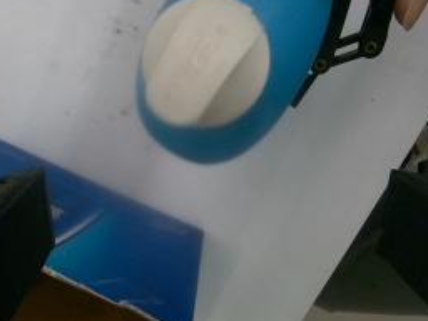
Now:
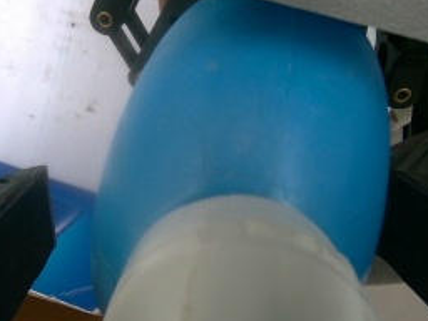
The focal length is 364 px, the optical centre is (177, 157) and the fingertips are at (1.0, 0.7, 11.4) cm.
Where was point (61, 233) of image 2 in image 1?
[88, 226]
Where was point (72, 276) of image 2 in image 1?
[101, 267]
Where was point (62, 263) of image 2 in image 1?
[89, 254]
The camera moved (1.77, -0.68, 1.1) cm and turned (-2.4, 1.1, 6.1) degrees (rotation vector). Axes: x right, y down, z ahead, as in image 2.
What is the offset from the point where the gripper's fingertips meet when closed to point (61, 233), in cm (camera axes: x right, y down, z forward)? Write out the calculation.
Same point in image 1: (88, 226)
Lens distortion: small
With the camera's turn undone = (88, 226) rotated by (2.4, -1.1, -6.1) degrees = (88, 220)
Parallax in x = 88 − 61 = 27 px
Pixels from centre = 88 − 177 = -89 px
Depth = (focal length × move right − pixels from centre × move ahead) / parallax = (364 × 1.77 − (-89) × 1.1) / 27 = (644.28 − (-97.9)) / 27 = 742.18 / 27 = 27.5 cm
Right of the camera = (x − centre x) × depth / focal length = (61 − 177) × 27.5 / 364 = -8.8 cm
Down from the camera = (y − centre y) × depth / focal length = (233 − 157) × 27.5 / 364 = 5.7 cm
Offset = (right, down, depth) − fingertips = (-8.8, 5.7, 27.5) − (1.0, 0.7, 11.4) = (-9.8, 5.0, 16.1) cm
Between the fingers? no
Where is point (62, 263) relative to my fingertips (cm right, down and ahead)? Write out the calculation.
Same point in image 1: (89, 254)
Lens distortion: small
With the camera's turn undone = (89, 254) rotated by (2.4, -1.1, -6.1) degrees = (93, 247)
Parallax in x = 93 − 62 = 31 px
Pixels from centre = 93 − 177 = -84 px
Depth = (focal length × move right − pixels from centre × move ahead) / parallax = (364 × 1.77 − (-84) × 1.1) / 31 = (644.28 − (-92.4)) / 31 = 736.68 / 31 = 23.8 cm
Right of the camera = (x − centre x) × depth / focal length = (62 − 177) × 23.8 / 364 = -7.5 cm
Down from the camera = (y − centre y) × depth / focal length = (263 − 157) × 23.8 / 364 = 6.9 cm
Offset = (right, down, depth) − fingertips = (-7.5, 6.9, 23.8) − (1.0, 0.7, 11.4) = (-8.5, 6.2, 12.4) cm
Between the fingers? no
